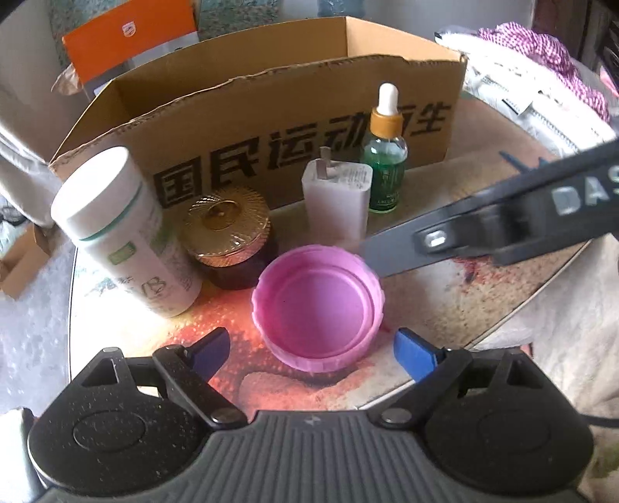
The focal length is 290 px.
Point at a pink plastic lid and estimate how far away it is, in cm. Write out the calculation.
Position in the image: (317, 309)
Edge pixels: (258, 280), (376, 335)
Span in pixels = sqrt((376 - 258)**2 + (335 - 280)**2) = 130 px
Physical span ~ 6.9 cm
Distance from the camera = focal length * physical span / span in pixels = 290 * 6.9 / 130 = 15.4 cm
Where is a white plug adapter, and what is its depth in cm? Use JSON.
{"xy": [336, 201], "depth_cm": 18.4}
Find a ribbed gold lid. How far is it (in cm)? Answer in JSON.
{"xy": [228, 240], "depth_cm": 16.5}
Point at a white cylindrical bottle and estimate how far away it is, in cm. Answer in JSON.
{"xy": [128, 231], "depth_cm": 12.2}
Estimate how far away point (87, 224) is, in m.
0.104
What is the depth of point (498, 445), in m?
0.044
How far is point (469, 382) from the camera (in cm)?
8.0
